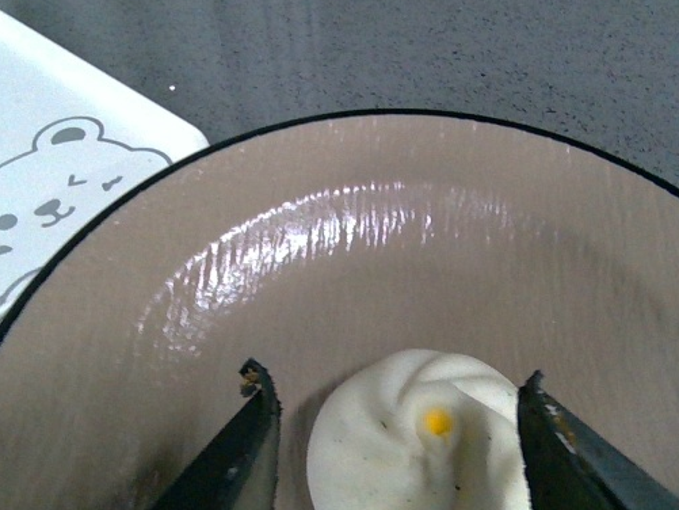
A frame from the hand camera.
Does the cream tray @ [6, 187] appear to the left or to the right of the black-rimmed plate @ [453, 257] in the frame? left
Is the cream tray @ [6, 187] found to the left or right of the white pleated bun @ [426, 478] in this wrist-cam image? left
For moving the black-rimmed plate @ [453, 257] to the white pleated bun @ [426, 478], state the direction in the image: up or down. down
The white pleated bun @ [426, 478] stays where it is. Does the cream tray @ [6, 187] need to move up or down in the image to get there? down
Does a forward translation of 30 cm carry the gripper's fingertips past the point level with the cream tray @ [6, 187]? yes
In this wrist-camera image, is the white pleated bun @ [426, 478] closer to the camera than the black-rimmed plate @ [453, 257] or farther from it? closer
